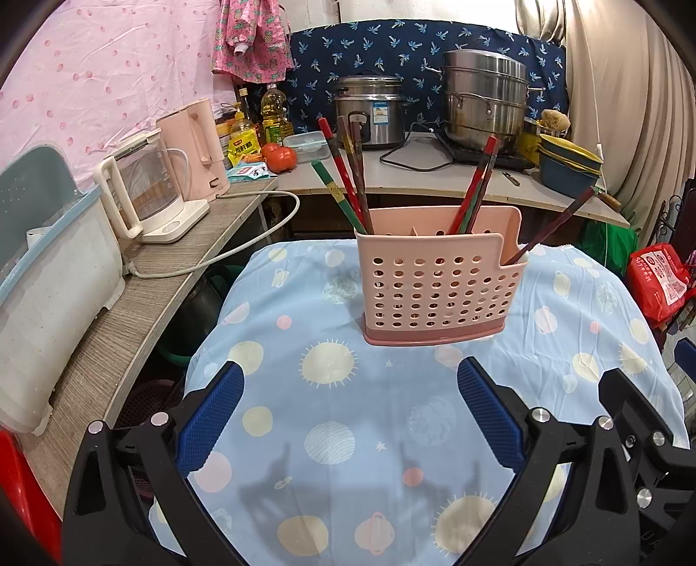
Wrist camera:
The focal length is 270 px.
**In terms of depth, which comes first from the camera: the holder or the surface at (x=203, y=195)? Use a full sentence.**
Of the holder and the surface at (x=203, y=195), the shallower in depth is the holder.

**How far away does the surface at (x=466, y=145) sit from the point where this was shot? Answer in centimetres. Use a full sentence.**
The image puts the surface at (x=466, y=145) at a depth of 68.6 centimeters.

